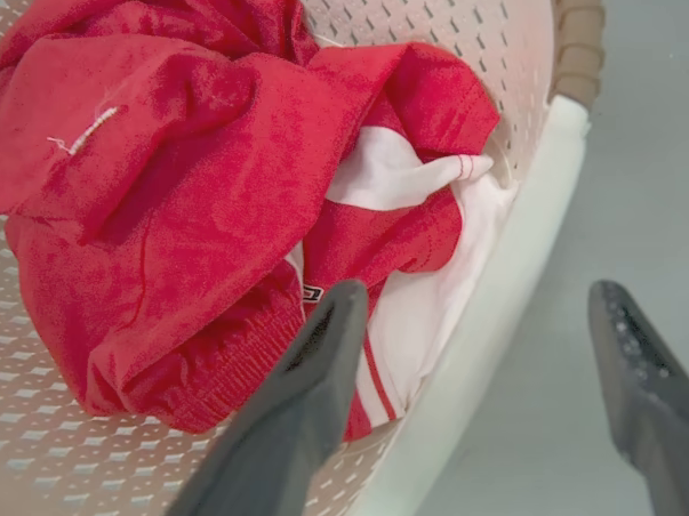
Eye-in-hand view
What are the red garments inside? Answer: The red garments are inside a white basket with a perforated pattern.
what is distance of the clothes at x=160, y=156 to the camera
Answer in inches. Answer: 10 inches.
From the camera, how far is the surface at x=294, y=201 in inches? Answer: Its depth is about 10 inches.
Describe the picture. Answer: A gripper's two dark fingers are positioned over the rim of a white perforated basket holding crumpled red and white clothes, with a plain gray surface to the right.
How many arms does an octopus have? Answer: An octopus has eight arms.
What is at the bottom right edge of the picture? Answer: It is a dark gray gripper finger.
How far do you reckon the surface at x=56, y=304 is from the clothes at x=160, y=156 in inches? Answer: They're about 3 inches apart.
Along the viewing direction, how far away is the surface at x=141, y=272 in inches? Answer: 10 inches, roughly.
